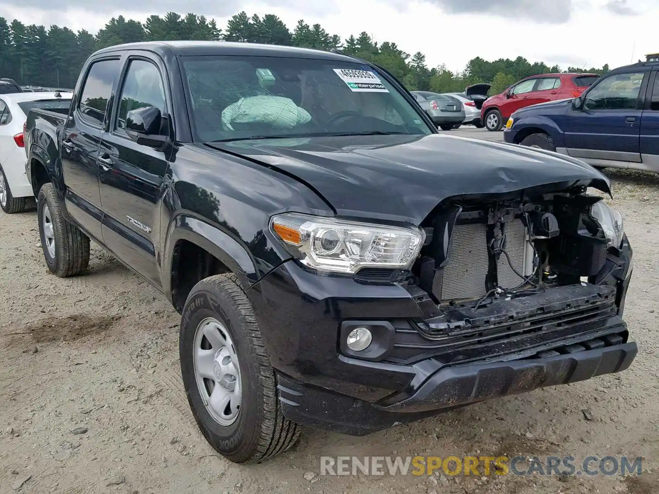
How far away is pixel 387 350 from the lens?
2.15m

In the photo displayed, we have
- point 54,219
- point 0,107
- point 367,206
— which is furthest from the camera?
point 0,107

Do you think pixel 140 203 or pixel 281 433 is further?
pixel 140 203

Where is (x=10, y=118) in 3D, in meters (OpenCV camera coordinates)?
(-4.05, -1.63, 7.61)

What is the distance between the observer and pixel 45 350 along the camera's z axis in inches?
153

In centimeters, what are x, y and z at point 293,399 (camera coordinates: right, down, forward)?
(-14, 57, 224)

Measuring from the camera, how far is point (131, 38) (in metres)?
74.4

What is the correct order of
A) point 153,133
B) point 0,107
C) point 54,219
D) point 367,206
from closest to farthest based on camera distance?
point 367,206 → point 153,133 → point 54,219 → point 0,107

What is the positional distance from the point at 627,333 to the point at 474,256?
802mm

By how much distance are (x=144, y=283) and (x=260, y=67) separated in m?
2.44

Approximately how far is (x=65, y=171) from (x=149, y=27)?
8250 cm

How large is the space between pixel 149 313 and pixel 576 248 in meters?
3.06

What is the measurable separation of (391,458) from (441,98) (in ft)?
59.8

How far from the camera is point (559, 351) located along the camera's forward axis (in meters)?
2.44

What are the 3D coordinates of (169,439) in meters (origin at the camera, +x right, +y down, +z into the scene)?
(-0.77, 0.93, 2.90)

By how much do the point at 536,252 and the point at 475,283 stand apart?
449 millimetres

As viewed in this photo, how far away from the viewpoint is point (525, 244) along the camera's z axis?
273 cm

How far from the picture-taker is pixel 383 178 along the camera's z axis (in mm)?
2383

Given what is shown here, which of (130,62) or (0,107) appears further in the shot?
(0,107)

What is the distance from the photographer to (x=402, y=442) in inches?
113

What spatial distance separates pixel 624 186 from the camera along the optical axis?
9094 mm

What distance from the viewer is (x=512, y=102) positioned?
55.4 feet

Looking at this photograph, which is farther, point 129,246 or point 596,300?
point 129,246
